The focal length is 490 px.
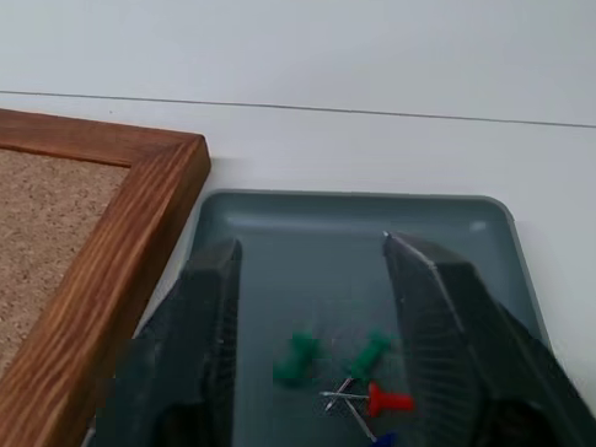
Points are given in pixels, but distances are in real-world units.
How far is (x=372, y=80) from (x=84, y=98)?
0.125m

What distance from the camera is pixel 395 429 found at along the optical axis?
0.382 feet

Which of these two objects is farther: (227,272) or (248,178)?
(248,178)

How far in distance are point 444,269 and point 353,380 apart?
5.8 cm

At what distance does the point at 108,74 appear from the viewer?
212 mm

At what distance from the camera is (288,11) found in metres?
0.246

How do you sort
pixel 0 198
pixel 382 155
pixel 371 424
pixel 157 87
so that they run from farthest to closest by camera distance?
pixel 157 87 → pixel 382 155 → pixel 0 198 → pixel 371 424

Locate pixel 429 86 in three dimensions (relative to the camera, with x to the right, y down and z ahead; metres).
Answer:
(0.056, -0.058, 0.207)

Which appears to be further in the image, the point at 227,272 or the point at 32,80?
the point at 32,80

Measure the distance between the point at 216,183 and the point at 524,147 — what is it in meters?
0.114

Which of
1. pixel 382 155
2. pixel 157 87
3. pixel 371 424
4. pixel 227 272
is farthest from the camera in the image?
pixel 157 87

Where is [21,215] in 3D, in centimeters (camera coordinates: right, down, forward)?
(-8.4, -0.2, 14.1)

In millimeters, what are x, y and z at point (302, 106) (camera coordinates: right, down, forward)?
(2, -48, 198)

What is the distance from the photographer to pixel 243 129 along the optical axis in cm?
18.8

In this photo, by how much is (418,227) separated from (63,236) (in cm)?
10.6

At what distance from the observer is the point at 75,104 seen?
196 millimetres

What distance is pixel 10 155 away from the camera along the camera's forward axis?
0.157 metres

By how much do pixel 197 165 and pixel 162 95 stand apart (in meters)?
0.061

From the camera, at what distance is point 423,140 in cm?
18.6

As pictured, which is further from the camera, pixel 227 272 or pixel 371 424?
pixel 371 424

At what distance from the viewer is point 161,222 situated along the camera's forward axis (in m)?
0.138

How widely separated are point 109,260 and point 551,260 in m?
0.129

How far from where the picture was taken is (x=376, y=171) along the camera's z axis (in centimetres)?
17.6
